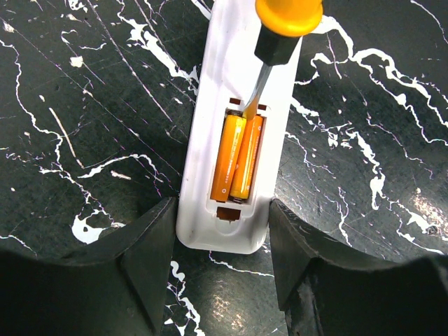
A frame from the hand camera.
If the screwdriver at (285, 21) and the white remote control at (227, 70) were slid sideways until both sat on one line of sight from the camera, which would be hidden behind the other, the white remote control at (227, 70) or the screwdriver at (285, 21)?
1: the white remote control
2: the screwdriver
1
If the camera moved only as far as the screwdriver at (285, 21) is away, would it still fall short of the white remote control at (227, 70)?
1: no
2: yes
2
